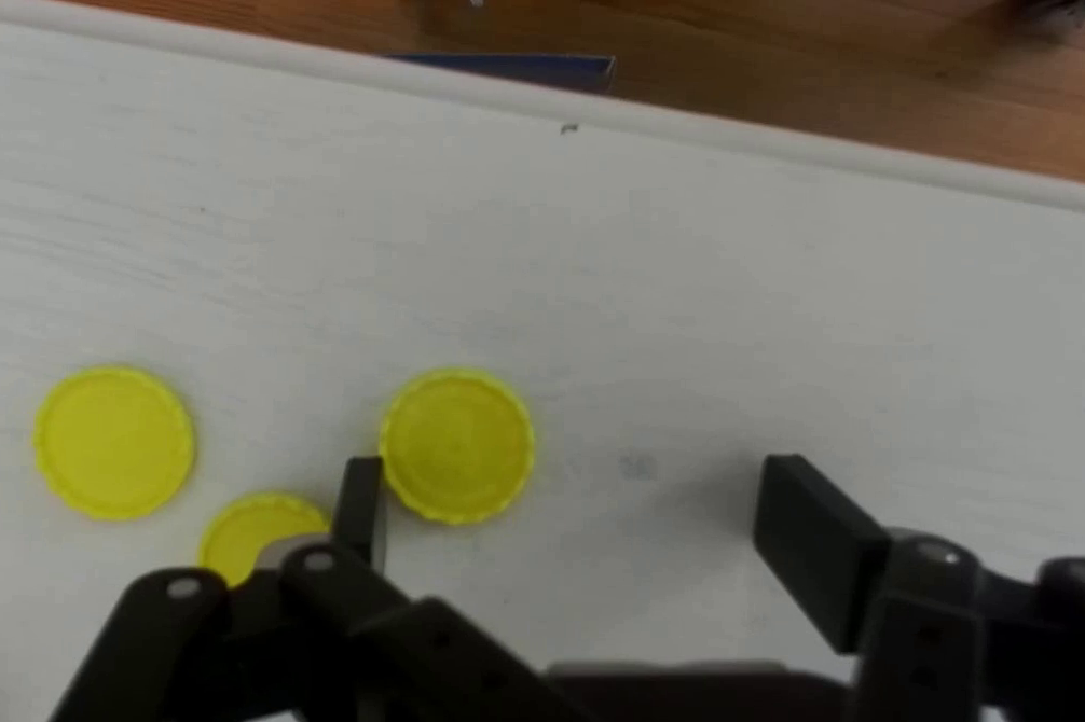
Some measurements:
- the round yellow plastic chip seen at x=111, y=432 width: 3.2 centimetres
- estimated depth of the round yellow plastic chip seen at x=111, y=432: 16.2 centimetres
